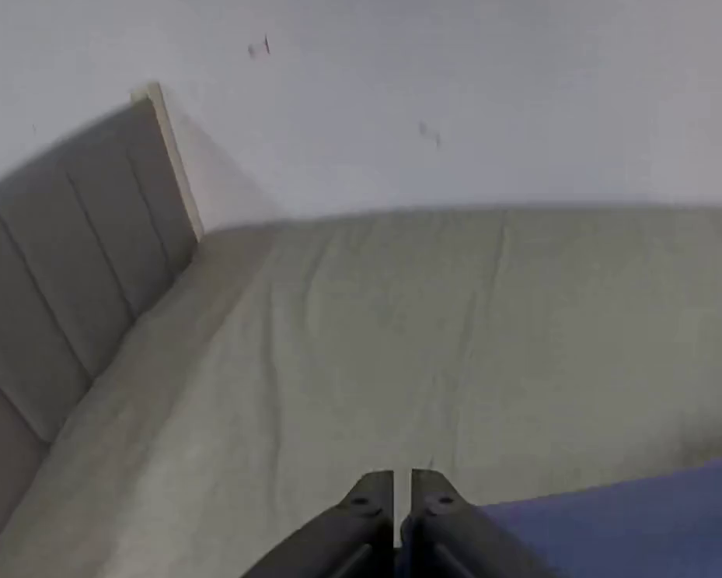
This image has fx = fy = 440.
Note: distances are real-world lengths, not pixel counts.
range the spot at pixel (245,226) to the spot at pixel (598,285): 78.8 centimetres
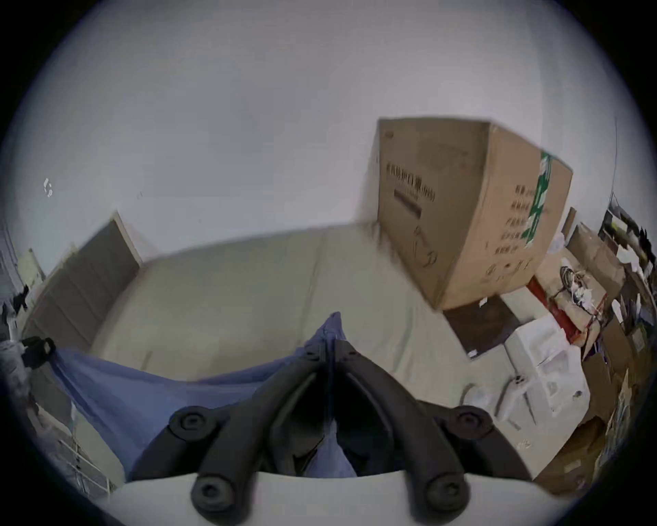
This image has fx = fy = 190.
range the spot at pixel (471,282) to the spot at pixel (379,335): 29.2 centimetres
